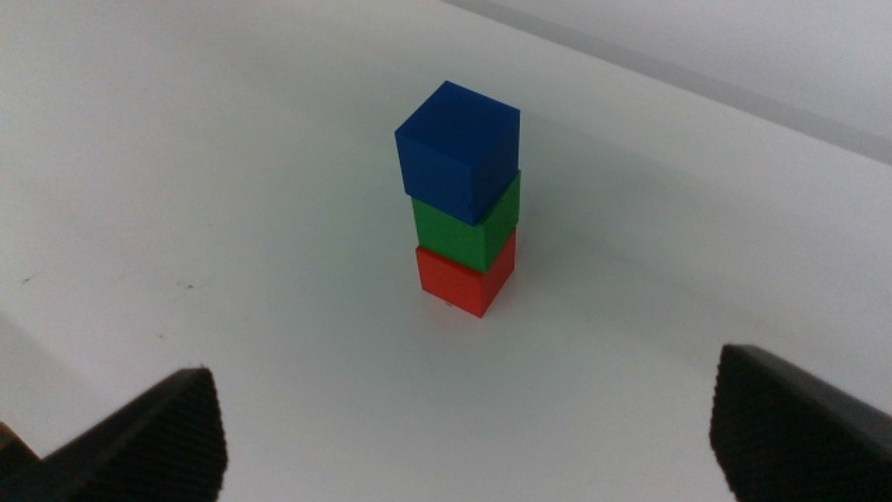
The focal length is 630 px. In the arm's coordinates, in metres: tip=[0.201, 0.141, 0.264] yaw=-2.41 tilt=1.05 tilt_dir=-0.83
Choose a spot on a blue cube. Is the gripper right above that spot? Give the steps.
Blue cube: at (460, 133)
Where the gripper would land: below the picture
Error right in the picture ~ -0.001 m
Error up in the picture ~ 0.216 m
Picture right, in the arm's axes = (cos(yaw), sin(yaw)) = (cos(-2.41), sin(-2.41)) = (-0.744, -0.668)
Picture up, in the arm's axes = (-sin(yaw), cos(yaw)) = (0.668, -0.744)
Move = error right * picture right + error up * picture up = -0.001 * (-0.744, -0.668) + 0.216 * (0.668, -0.744) = (0.145, -0.160) m
Goal = tip + move = (0.201, 0.141) + (0.145, -0.160) = (0.346, -0.019) m
Length of the move = sqrt(0.145**2 + (-0.160)**2) = 0.216 m
Lined up (within 0.02 m)? 0.216 >= 0.02, so no
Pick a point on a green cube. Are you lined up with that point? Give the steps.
Green cube: at (463, 243)
Where the gripper would land: below the picture
Error right in the picture ~ -0.001 m
Error up in the picture ~ 0.204 m
Picture right, in the arm's axes = (cos(yaw), sin(yaw)) = (cos(-2.41), sin(-2.41)) = (-0.744, -0.668)
Picture up, in the arm's axes = (-sin(yaw), cos(yaw)) = (0.668, -0.744)
Move = error right * picture right + error up * picture up = -0.001 * (-0.744, -0.668) + 0.204 * (0.668, -0.744) = (0.137, -0.151) m
Goal = tip + move = (0.201, 0.141) + (0.137, -0.151) = (0.338, -0.010) m
Length of the move = sqrt(0.137**2 + (-0.151)**2) = 0.204 m
Lined up (within 0.02 m)? 0.204 >= 0.02, so no
